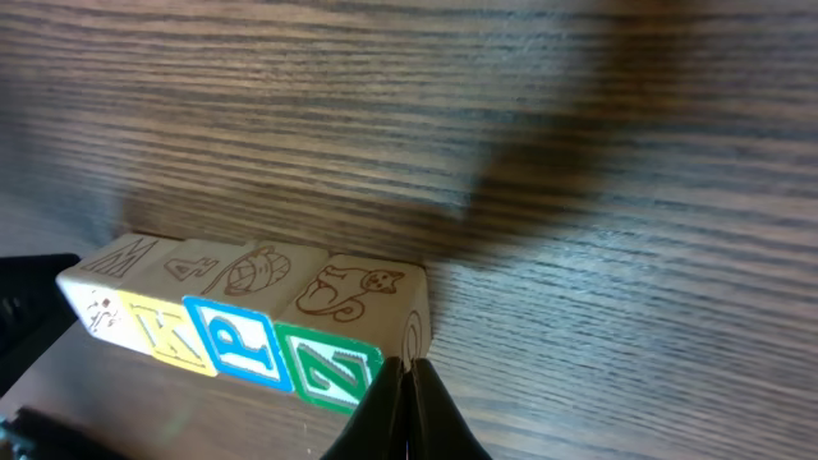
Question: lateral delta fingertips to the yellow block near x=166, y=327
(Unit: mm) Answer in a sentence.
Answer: Relative to the jaws, the side-to-side position of the yellow block near x=166, y=327 is 71 millimetres to the left.

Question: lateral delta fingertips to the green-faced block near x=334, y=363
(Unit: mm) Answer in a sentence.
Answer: Relative to the jaws, the side-to-side position of the green-faced block near x=334, y=363 is 17 millimetres to the left.

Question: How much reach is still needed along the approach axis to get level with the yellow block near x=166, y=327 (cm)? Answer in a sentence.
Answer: Along the tool axis, the yellow block near x=166, y=327 sits beyond the tool tip by 2.7 centimetres.

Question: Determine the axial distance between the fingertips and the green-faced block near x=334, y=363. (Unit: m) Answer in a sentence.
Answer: The approach depth from the fingertips to the green-faced block near x=334, y=363 is about 0.005 metres.

